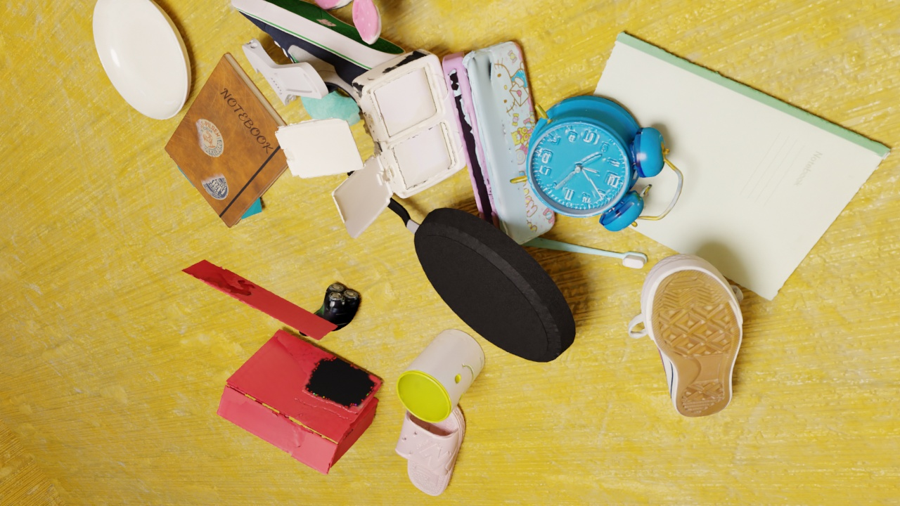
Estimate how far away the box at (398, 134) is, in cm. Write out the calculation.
Edges: (289, 166), (441, 66)
True span across the view ≈ 19.2 cm
Apparent span = √((441 − 289)² + (166 − 66)²) = 182 px
Focal length ≈ 650 px
Depth = focal length × true span / apparent span = 650 × 19.2 / 182 = 68.6 cm
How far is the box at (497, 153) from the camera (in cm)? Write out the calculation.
Edges: (479, 49), (525, 243)
True span across the view ≈ 21.4 cm
Apparent span = √((525 − 479)² + (243 − 49)²) = 199 px
Depth = focal length × true span / apparent span = 650 × 21.4 / 199 = 69.9 cm
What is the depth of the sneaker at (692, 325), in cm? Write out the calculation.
Edges: (685, 254), (685, 416)
True span across the view ≈ 16.9 cm
Apparent span = 416 − 254 = 162 px
Depth = focal length × true span / apparent span = 650 × 16.9 / 162 = 67.8 cm
